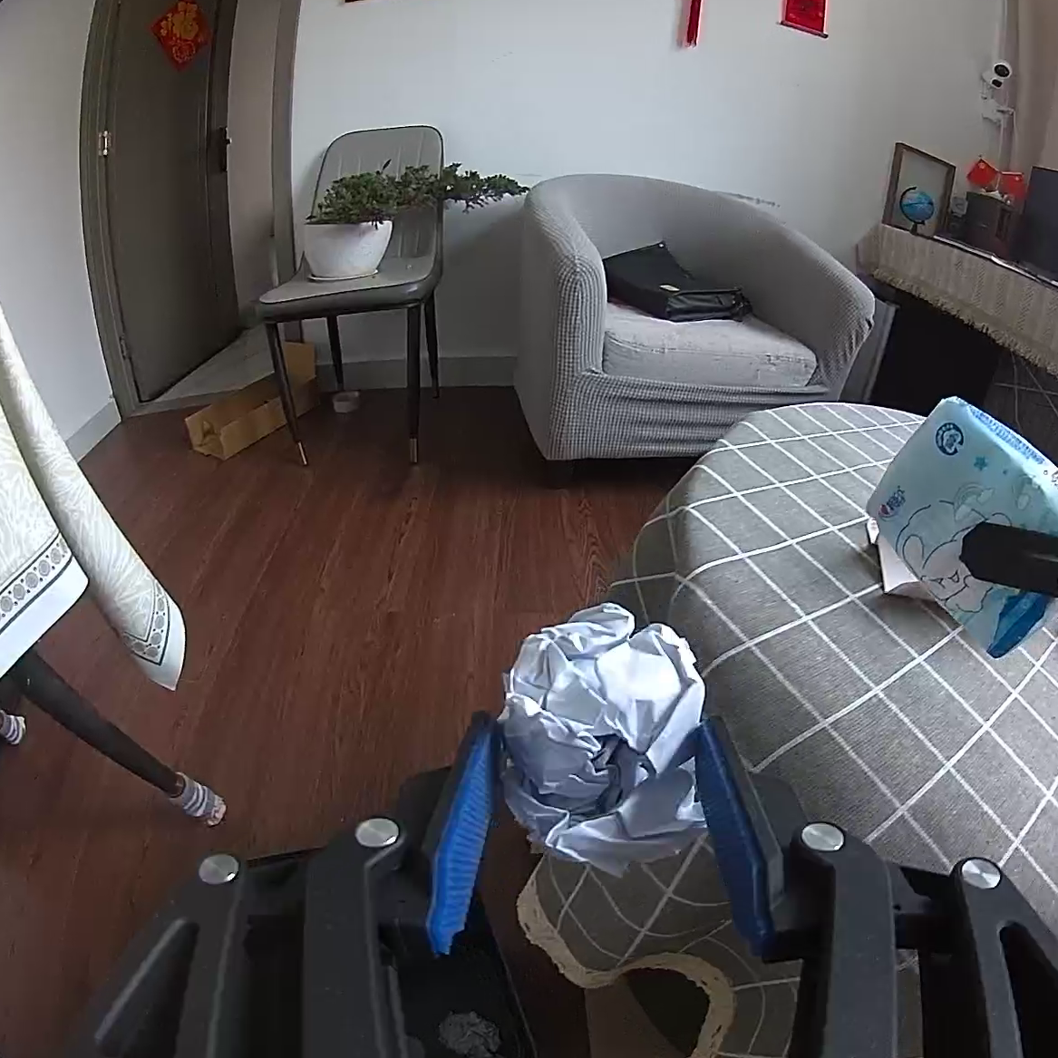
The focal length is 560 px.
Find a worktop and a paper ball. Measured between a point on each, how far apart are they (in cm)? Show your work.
Worktop: at (919, 713), depth ≈ 17.9 cm
Paper ball: at (606, 735), depth ≈ 10.6 cm
Gap across the image ≈ 12.0 cm
Depth gap = 17.9 - 10.6 = 7.3 cm
Straight-line distance = √(gap across the image² + depth gap²) = √(12.0² + 7.3²) = 14.0 cm
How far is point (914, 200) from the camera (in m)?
1.172
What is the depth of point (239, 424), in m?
1.229
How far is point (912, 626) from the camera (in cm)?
21.5
